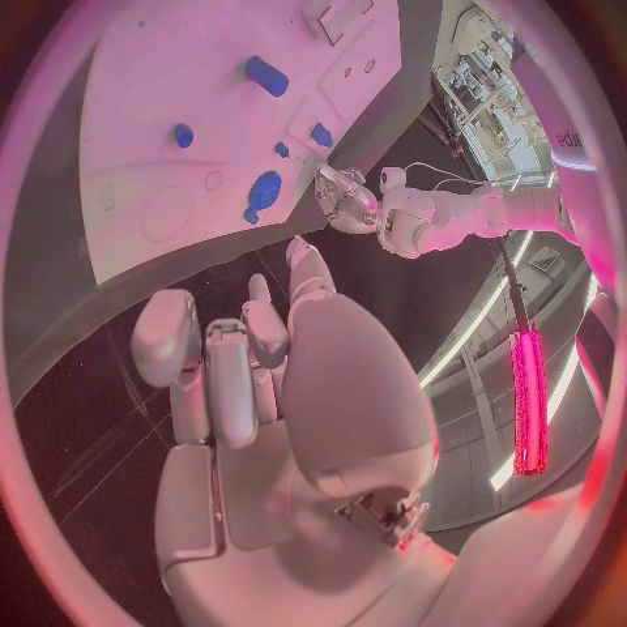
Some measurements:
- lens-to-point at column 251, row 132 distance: 0.15 metres
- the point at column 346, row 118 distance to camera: 0.24 metres
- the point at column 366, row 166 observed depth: 0.55 metres
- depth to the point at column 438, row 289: 0.93 metres
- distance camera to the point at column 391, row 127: 0.38 metres
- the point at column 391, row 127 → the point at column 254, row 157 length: 0.48 metres
